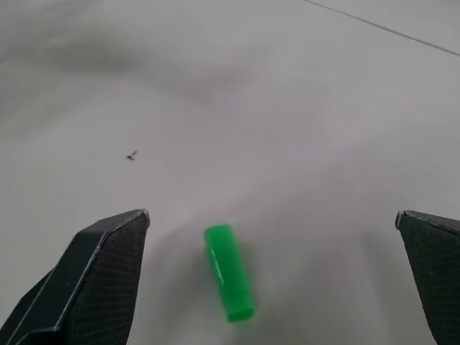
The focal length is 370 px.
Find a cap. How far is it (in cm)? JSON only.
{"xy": [228, 273], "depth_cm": 12.3}
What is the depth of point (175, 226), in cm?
14.0
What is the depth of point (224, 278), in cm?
12.2
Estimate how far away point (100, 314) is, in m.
0.07
